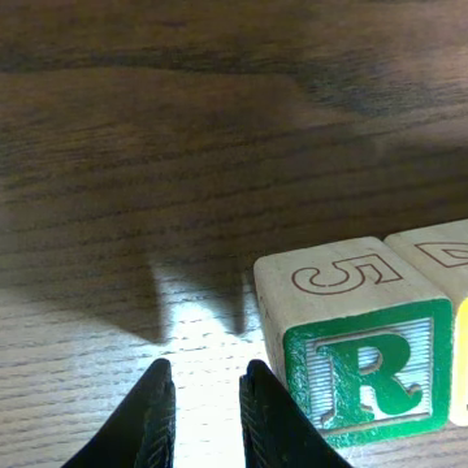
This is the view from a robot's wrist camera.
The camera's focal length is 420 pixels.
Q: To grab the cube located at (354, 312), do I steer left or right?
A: right
